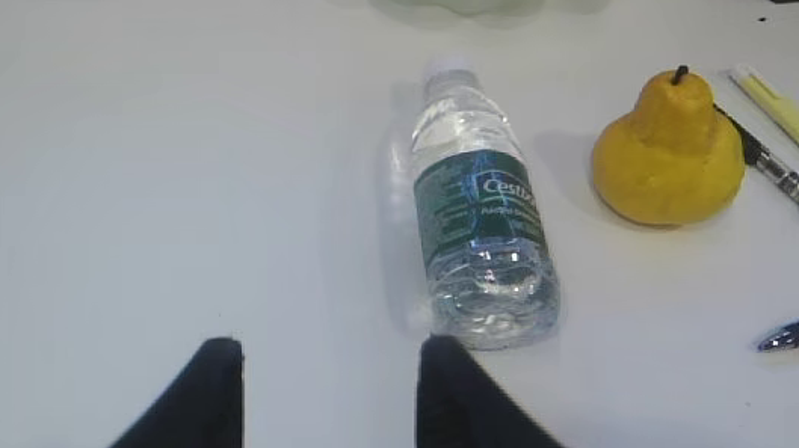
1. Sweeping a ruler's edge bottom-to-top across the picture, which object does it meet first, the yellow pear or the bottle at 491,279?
The bottle.
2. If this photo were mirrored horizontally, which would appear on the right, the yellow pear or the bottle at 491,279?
The bottle.
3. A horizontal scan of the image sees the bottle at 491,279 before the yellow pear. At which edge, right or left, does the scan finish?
Right.
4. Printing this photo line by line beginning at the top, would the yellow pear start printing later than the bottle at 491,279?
No.
